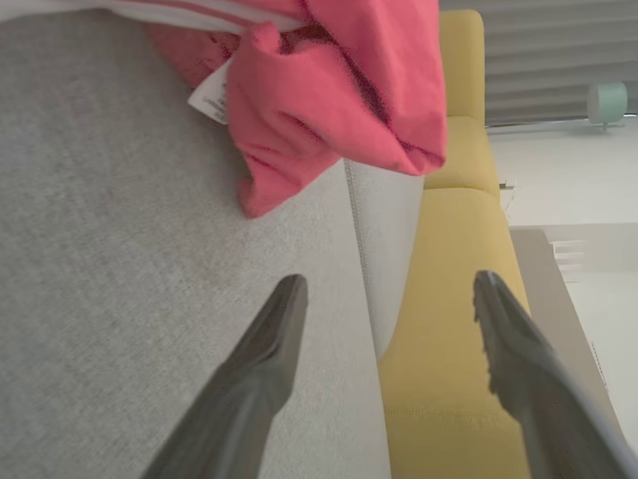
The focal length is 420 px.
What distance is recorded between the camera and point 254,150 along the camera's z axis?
0.184 metres

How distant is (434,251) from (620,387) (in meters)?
0.869

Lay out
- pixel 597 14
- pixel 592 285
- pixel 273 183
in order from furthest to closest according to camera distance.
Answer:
pixel 597 14
pixel 592 285
pixel 273 183

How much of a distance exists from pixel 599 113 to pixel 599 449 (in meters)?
3.487

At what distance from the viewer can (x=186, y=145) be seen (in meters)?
0.186

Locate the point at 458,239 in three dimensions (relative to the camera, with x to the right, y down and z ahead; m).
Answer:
(0.441, -0.001, 1.280)

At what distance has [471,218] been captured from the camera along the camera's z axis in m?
1.396

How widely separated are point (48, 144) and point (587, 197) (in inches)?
95.84

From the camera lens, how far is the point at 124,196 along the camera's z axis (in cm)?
15.6

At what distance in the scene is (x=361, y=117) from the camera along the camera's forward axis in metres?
0.163

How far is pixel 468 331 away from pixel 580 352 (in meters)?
0.560

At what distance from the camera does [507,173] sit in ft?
8.188

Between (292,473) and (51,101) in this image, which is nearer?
(51,101)

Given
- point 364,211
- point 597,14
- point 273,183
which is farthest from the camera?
point 597,14

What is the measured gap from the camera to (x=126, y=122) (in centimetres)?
15.8

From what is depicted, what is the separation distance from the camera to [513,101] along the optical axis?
336.1 cm

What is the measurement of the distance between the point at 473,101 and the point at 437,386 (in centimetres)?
233.4

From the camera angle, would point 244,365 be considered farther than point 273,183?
No

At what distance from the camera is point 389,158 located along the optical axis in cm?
18.2

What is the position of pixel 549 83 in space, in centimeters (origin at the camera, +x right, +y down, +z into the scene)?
(188.5, -129.1, 322.0)

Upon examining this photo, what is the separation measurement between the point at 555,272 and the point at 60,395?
1.768 m

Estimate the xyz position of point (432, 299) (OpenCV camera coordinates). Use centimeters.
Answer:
(28.7, 15.3, 103.6)
